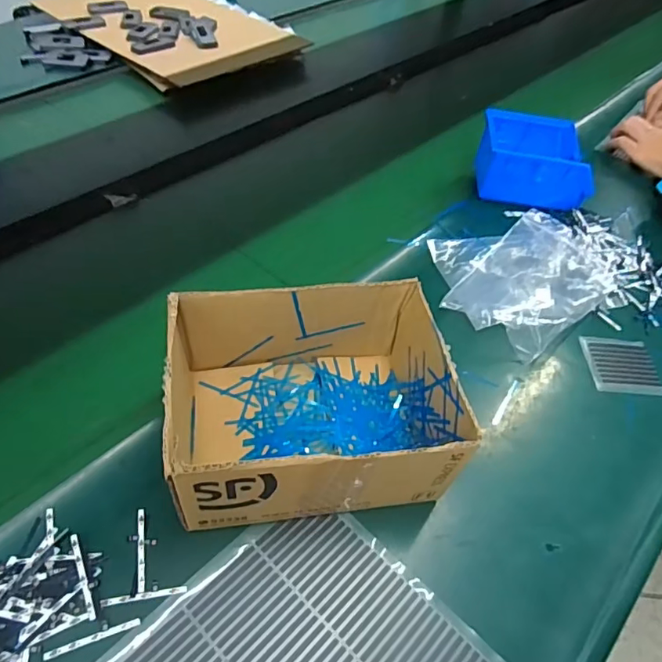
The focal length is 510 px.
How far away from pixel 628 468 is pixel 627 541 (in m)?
0.079

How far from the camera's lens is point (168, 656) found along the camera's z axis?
30.6cm

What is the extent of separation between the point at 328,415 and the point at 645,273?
444mm

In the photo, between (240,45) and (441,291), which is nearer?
(441,291)

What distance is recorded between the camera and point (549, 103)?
1169 mm

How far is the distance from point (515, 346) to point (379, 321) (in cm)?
15.6

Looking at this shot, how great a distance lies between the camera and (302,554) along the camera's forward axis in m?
0.359

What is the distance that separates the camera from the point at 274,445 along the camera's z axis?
15.58 inches

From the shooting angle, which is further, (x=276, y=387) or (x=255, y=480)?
(x=276, y=387)

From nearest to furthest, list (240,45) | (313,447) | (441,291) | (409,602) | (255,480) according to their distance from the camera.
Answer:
(255,480)
(409,602)
(313,447)
(441,291)
(240,45)

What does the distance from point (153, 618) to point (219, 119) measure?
82.2cm

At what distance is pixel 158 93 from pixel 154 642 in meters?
0.863

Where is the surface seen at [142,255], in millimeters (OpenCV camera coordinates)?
(-248, -96, 658)

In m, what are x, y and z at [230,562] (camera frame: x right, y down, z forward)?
(-0.073, 0.168, 0.350)

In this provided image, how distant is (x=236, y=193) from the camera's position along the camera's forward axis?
0.775 meters

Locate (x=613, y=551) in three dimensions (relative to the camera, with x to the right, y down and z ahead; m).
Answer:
(0.214, 0.170, 0.386)

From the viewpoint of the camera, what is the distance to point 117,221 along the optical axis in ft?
2.094

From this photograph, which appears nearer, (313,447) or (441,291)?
(313,447)

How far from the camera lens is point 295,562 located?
1.161 feet

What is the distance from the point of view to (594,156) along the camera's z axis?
0.851 meters

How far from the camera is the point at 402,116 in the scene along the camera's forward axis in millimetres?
1209

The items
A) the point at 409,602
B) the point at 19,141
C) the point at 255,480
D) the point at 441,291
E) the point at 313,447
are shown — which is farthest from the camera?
the point at 19,141

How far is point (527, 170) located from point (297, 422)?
0.459m
